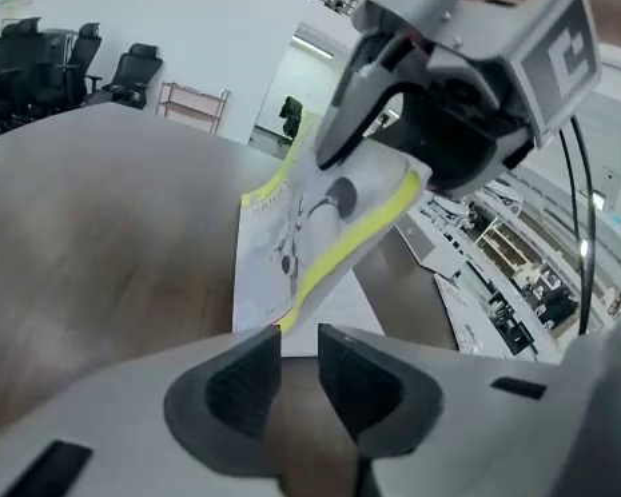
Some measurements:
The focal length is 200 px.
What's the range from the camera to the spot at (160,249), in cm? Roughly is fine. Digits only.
19
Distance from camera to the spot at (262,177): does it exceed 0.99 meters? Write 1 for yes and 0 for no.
0
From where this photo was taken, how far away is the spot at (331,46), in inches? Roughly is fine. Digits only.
131
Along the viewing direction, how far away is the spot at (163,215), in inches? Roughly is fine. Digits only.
9
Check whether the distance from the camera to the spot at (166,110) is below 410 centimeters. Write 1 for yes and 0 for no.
1
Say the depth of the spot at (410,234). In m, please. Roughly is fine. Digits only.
0.62
